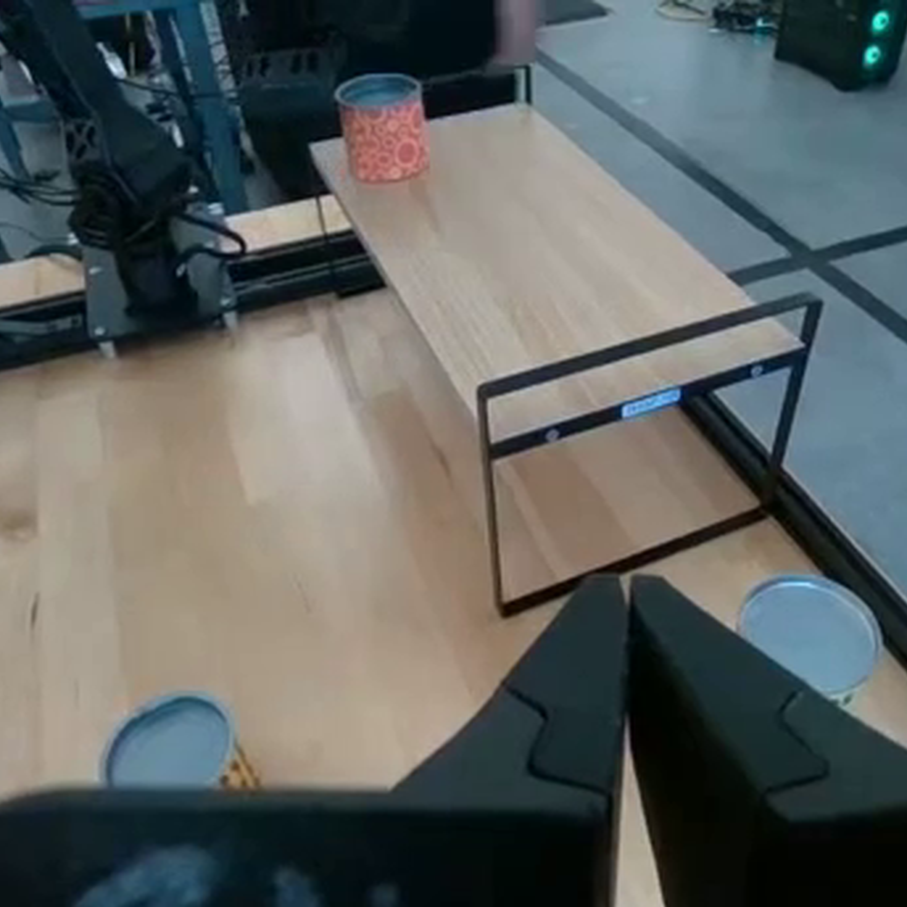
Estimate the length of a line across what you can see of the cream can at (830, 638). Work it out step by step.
Actual size ≈ 6.7 cm
Edge pixels: (756, 586), (874, 670)
Size in pixels = √((874 - 756)² + (670 - 586)²) = 145 px
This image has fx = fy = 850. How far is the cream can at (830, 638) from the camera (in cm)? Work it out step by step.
Distance from the camera = focal length × actual size / size in pixels = 850 × 6.7 / 145 = 39.3 cm
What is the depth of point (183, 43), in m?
2.133
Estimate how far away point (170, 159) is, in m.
0.699
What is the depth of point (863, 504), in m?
1.758
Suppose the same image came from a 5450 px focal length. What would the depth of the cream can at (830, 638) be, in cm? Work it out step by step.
Distance from the camera = focal length × actual size / size in pixels = 5450 × 6.7 / 145 = 251.8 cm
